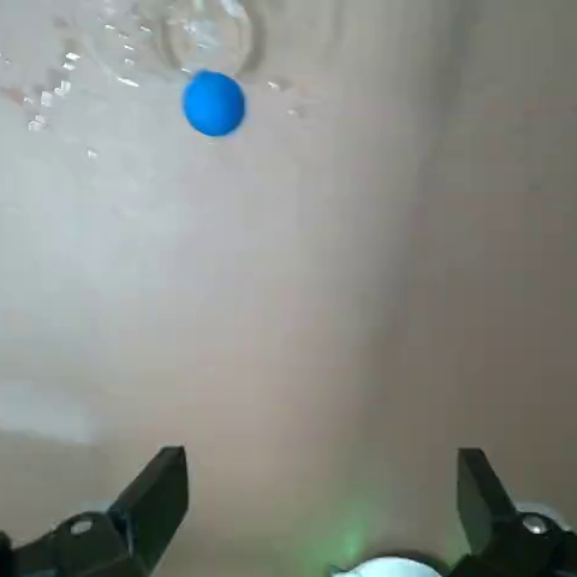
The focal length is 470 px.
the blue bulb offset from the gripper tips along pointing direction:
11 cm
the blue bulb side relative to gripper (left/right):
left
the blue bulb vertical offset from gripper line, tool frame:
14 cm up
